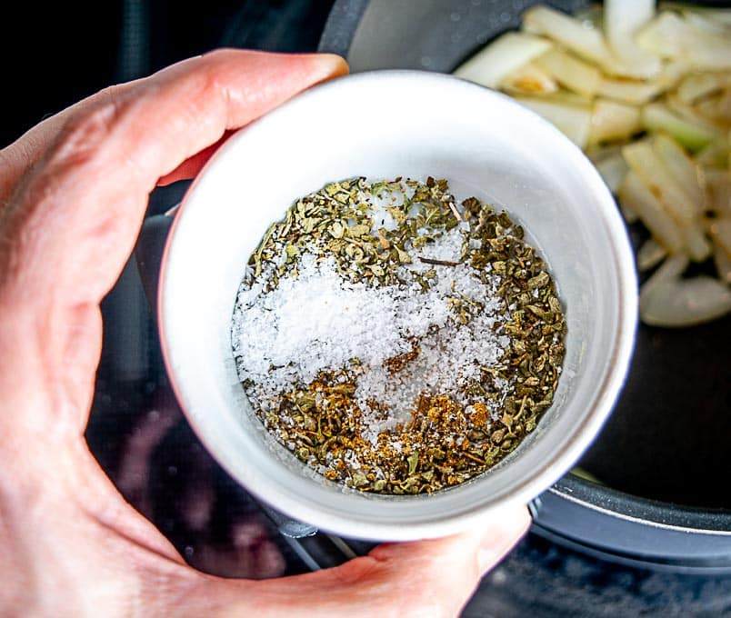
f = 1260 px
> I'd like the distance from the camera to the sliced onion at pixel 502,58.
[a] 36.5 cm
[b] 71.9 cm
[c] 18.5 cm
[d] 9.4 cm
[a] 36.5 cm
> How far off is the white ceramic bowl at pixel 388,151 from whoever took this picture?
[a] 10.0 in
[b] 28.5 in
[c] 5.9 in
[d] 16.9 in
[a] 10.0 in
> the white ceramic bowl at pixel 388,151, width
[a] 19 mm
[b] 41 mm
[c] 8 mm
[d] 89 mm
[d] 89 mm
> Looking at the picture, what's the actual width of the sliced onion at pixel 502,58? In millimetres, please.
10 mm.
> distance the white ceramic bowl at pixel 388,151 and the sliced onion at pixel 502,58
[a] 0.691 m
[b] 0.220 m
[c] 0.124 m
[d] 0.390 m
[c] 0.124 m
